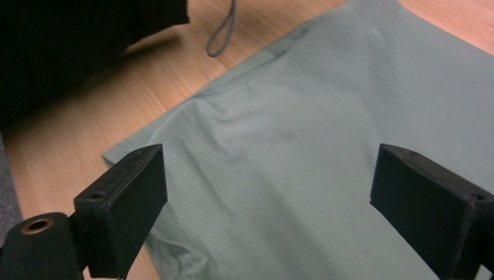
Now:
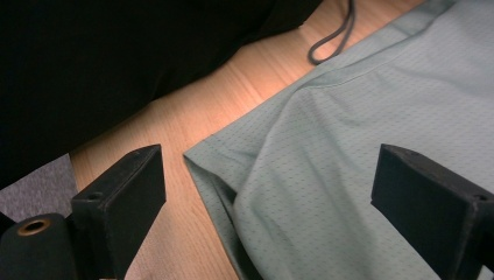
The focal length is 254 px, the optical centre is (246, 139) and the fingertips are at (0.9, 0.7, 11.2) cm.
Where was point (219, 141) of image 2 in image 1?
[130, 144]
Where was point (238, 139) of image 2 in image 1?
[146, 142]
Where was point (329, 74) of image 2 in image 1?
[213, 88]
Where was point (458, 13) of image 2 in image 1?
[309, 37]
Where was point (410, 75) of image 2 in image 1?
[271, 85]
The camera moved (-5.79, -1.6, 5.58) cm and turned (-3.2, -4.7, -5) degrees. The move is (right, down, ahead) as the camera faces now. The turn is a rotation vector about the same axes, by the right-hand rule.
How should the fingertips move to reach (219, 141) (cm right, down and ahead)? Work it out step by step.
In image 1: (130, 144)
Lens distortion: small
Without the rotation = (130, 144) rotated by (3.2, 4.7, 5) degrees = (155, 121)
Disparity in x = 155 - 219 = -64 px
Pixels from centre = 155 - 246 = -91 px
Depth = (focal length * move right - pixels from centre * move ahead) / disparity = (254 * (-5.79) - (-91) * 5.58) / (-64) = (-1470.66 - (-507.78)) / (-64) = -962.88 / (-64) = 15.0 cm
Right of the camera = (x - centre x) * depth / focal length = (219 - 246) * 15.0 / 254 = -1.6 cm
Down from the camera = (y - centre y) * depth / focal length = (141 - 139) * 15.0 / 254 = 0.1 cm
From the fingertips = (right, down, depth) - fingertips = (-1.6, 0.1, 15.0) - (0.9, 0.7, 11.2) = (-2.5, -0.6, 3.8) cm
Is that point where the fingertips would close? no
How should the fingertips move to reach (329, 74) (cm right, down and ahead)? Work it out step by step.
In image 1: (213, 88)
Lens distortion: small
Without the rotation = (213, 88) rotated by (3.2, 4.7, 5) degrees = (239, 72)
Disparity in x = 239 - 329 = -90 px
Pixels from centre = 239 - 246 = -7 px
Depth = (focal length * move right - pixels from centre * move ahead) / disparity = (254 * (-5.79) - (-7) * 5.58) / (-90) = (-1470.66 - (-39.06)) / (-90) = -1431.6 / (-90) = 15.9 cm
Right of the camera = (x - centre x) * depth / focal length = (329 - 246) * 15.9 / 254 = 5.2 cm
Down from the camera = (y - centre y) * depth / focal length = (74 - 139) * 15.9 / 254 = -4.1 cm
From the fingertips = (right, down, depth) - fingertips = (5.2, -4.1, 15.9) - (0.9, 0.7, 11.2) = (4.3, -4.8, 4.7) cm
Is that point where the fingertips would close? no
